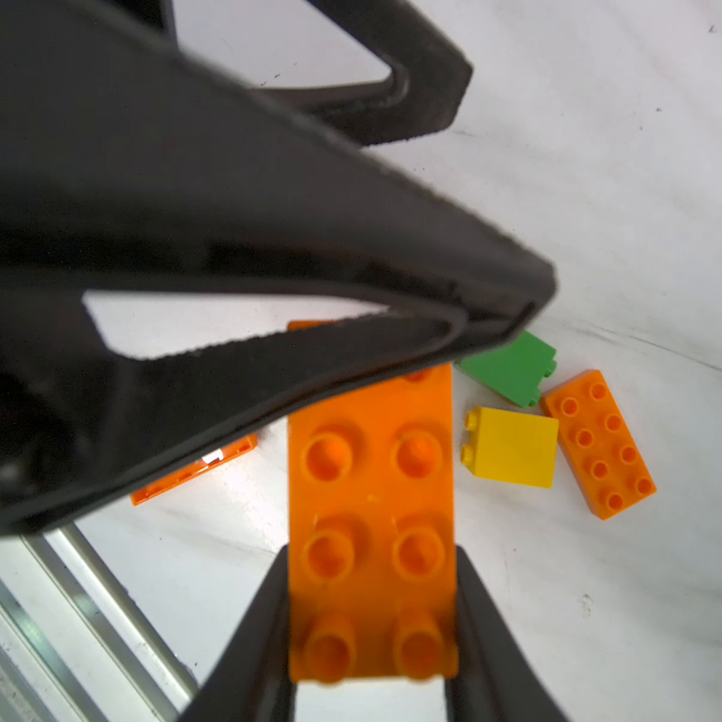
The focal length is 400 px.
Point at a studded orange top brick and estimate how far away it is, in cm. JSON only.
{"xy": [598, 444], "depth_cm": 20.1}
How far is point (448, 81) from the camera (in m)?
0.092
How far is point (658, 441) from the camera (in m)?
0.213
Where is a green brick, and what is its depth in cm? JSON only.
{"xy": [514, 367], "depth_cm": 19.7}
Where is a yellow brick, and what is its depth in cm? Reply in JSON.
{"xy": [510, 449], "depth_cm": 19.5}
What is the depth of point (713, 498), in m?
0.212
